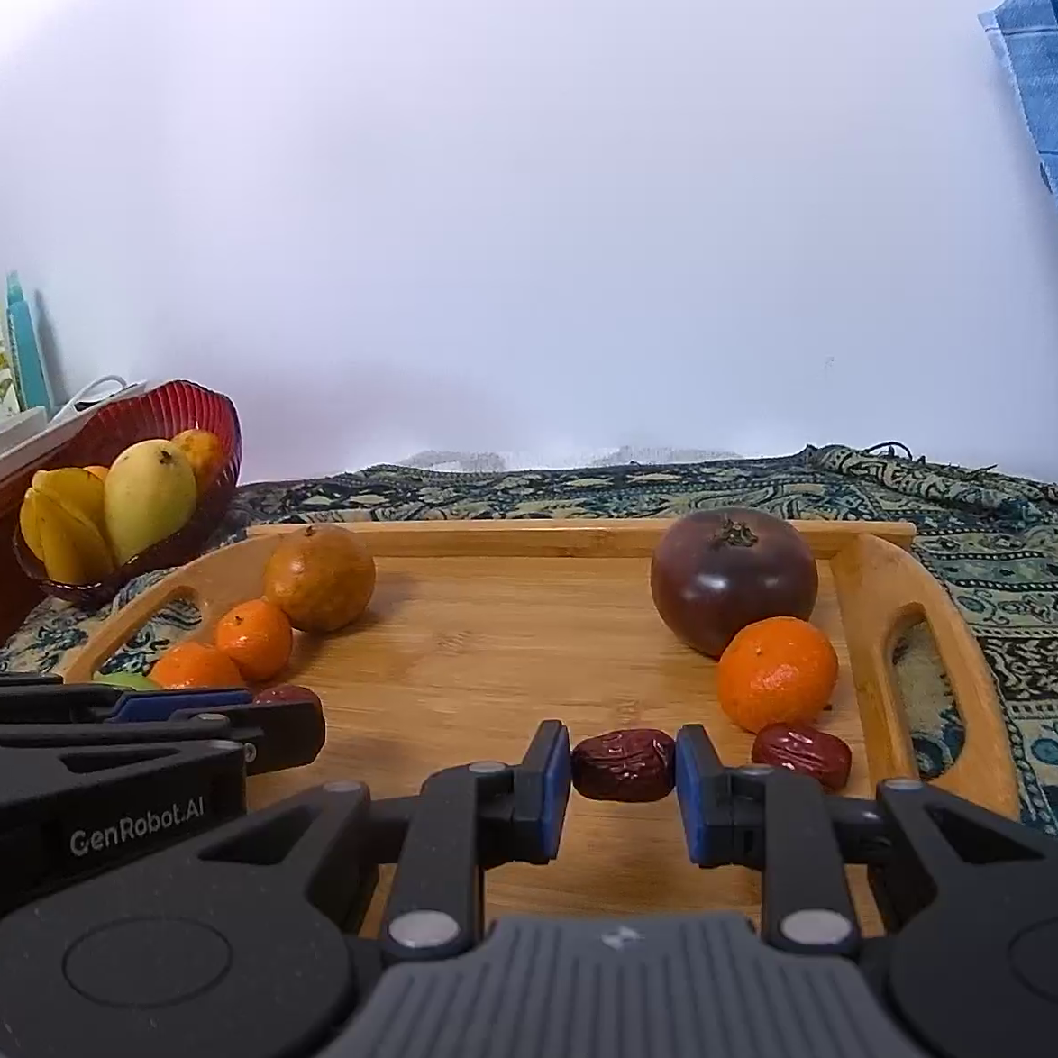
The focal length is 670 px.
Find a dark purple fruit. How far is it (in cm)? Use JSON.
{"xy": [728, 571], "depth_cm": 23.9}
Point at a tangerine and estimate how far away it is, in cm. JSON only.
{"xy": [778, 665], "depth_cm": 20.5}
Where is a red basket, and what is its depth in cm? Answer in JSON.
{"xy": [172, 408], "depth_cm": 48.5}
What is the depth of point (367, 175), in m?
0.482
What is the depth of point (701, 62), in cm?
41.1
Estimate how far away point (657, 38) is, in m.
0.404
